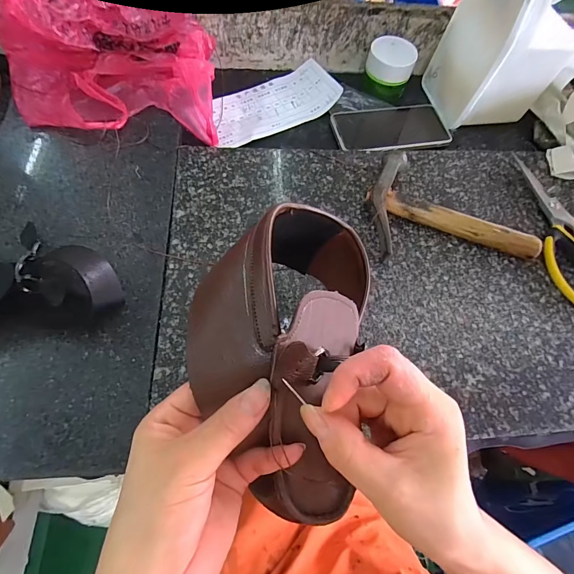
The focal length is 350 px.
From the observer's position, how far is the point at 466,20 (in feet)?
1.501

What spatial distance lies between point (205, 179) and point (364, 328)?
252 mm

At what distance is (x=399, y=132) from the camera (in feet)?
1.944

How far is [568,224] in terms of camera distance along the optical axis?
0.411 m

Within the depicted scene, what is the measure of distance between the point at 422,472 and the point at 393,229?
28.8 cm

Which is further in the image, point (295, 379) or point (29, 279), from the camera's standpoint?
point (29, 279)

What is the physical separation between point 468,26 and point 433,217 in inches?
10.83

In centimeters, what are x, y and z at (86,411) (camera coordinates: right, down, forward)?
(-17.2, 10.7, 30.3)

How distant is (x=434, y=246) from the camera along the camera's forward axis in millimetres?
399

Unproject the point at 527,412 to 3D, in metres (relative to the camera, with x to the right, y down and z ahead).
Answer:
(0.222, 0.116, 0.326)

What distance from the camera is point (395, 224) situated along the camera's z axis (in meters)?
0.410

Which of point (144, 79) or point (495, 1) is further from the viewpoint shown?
point (144, 79)

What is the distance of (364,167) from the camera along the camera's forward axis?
0.446 metres

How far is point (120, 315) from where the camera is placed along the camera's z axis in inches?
13.41

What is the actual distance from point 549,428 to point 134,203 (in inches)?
18.68

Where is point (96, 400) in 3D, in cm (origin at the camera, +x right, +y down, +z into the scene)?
(-16.6, 9.9, 30.7)

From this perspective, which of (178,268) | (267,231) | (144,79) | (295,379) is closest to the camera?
(295,379)

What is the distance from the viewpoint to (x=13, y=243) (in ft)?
1.206

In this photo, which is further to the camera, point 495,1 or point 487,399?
point 495,1

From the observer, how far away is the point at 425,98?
0.533 meters

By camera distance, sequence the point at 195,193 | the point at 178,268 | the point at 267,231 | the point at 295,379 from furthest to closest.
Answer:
the point at 195,193 → the point at 178,268 → the point at 267,231 → the point at 295,379

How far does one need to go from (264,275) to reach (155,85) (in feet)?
1.332

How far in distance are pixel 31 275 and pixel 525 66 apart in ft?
2.007
